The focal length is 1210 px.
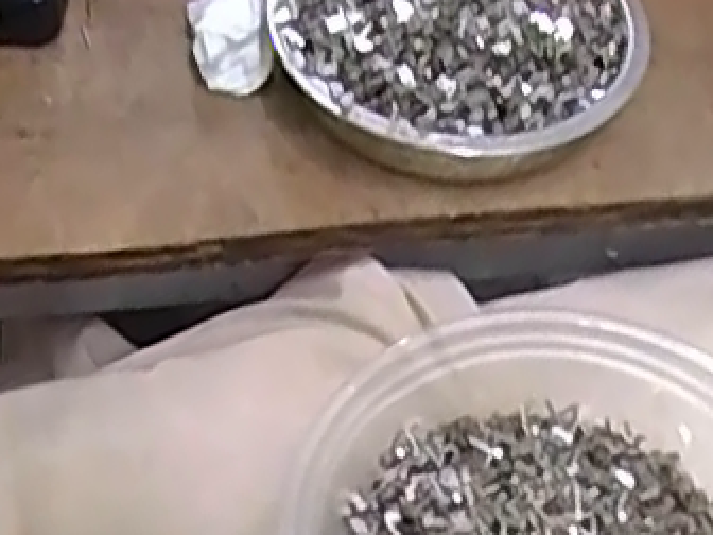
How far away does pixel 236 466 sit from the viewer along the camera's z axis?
35.4cm

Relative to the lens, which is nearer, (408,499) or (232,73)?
(408,499)

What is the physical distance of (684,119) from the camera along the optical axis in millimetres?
419

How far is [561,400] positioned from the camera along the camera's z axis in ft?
1.151

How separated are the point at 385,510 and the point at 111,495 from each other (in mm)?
81

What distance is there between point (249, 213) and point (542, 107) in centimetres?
10.1

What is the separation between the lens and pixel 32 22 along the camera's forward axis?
1.319 feet

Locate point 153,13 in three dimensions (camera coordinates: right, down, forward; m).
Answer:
(-0.072, -0.090, 0.424)

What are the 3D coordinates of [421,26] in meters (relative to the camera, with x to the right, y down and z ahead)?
(0.021, -0.077, 0.388)

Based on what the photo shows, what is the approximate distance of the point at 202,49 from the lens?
39.2 cm

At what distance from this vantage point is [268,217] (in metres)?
0.372

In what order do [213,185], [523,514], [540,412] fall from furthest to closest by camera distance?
[213,185]
[540,412]
[523,514]

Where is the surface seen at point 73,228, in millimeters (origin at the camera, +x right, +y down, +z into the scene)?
(-87, -12, 367)

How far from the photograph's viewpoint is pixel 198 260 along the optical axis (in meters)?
0.373

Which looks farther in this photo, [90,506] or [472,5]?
[472,5]

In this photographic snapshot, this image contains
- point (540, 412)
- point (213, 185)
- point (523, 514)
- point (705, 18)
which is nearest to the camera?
point (523, 514)

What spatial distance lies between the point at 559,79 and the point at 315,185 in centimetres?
8.6

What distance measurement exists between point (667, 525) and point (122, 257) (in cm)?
17.2

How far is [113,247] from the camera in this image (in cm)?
36.4

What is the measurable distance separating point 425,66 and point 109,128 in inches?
4.10

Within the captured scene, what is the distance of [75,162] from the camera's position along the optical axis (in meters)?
0.383

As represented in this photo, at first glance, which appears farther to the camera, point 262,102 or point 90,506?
point 262,102

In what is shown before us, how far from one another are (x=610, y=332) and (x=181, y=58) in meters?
0.176
